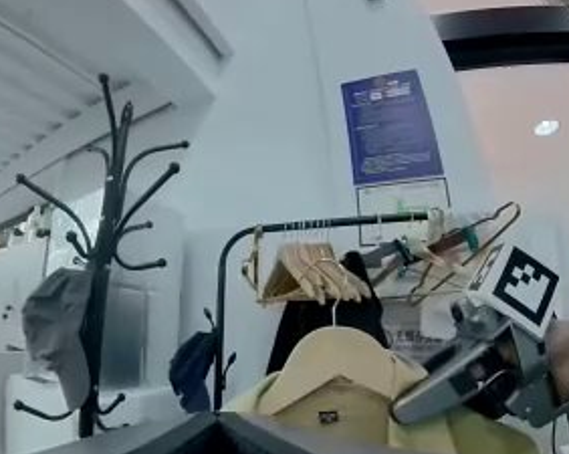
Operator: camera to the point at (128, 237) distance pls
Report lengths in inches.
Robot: 35.6 inches
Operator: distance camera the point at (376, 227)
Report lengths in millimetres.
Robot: 1032 millimetres
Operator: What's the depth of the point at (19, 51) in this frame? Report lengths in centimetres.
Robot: 118.8 centimetres
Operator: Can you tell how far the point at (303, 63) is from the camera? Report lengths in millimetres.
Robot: 1361 millimetres
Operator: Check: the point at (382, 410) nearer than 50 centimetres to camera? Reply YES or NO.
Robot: YES
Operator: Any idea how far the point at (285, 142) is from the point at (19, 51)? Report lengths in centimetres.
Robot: 157.0 centimetres
